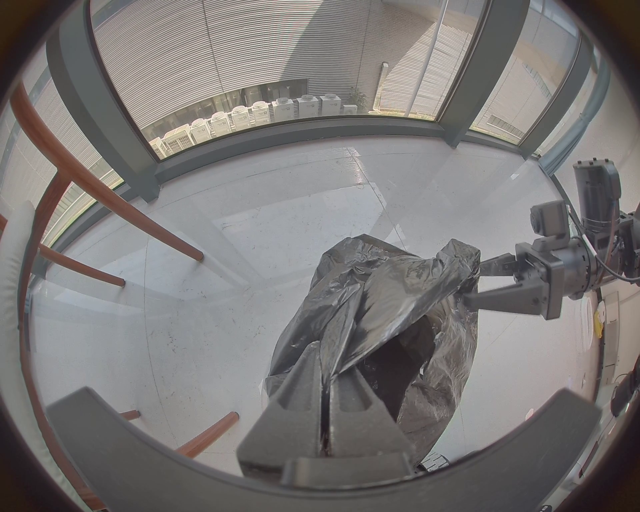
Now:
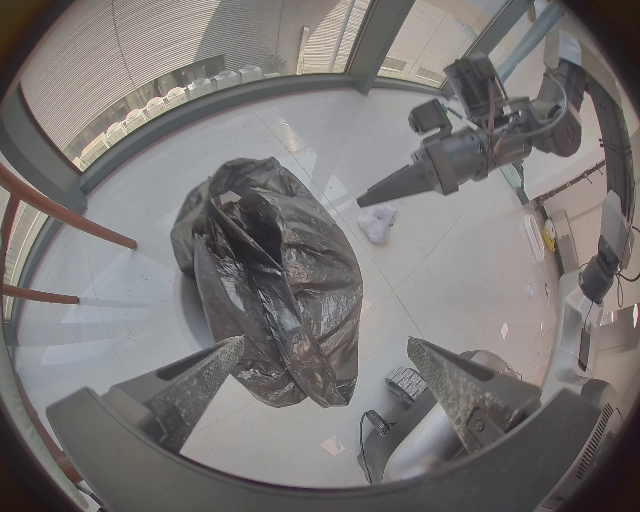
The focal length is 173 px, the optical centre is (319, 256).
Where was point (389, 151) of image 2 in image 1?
[471, 216]
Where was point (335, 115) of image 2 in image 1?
[423, 167]
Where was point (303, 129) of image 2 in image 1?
[392, 177]
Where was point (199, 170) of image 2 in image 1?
[282, 200]
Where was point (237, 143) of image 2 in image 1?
[325, 180]
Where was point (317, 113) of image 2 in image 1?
[406, 162]
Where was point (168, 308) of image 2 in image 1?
[218, 337]
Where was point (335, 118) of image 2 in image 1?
[422, 170]
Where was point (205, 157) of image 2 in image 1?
[290, 187]
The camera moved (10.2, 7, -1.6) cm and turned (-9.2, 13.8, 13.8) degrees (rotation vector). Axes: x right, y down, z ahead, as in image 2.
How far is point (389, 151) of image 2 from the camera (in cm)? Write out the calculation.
Match in image 1: (471, 216)
Lens distortion: too large to triangulate
Depth by eye: about 63.6 cm
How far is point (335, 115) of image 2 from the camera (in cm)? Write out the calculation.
Match in image 1: (423, 167)
Lens distortion: too large to triangulate
Depth by eye: about 62.1 cm
